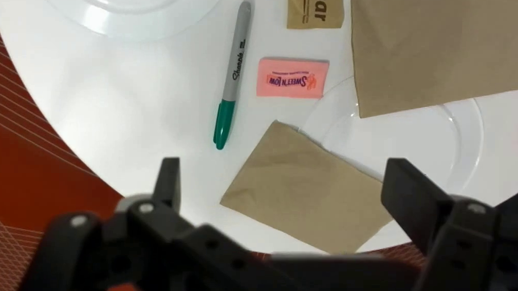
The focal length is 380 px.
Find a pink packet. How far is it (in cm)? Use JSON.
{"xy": [293, 77], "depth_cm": 34.4}
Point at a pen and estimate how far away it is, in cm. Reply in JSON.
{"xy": [234, 74], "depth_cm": 33.6}
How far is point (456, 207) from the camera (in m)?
0.12
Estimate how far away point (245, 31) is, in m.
0.32
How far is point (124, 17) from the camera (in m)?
0.32
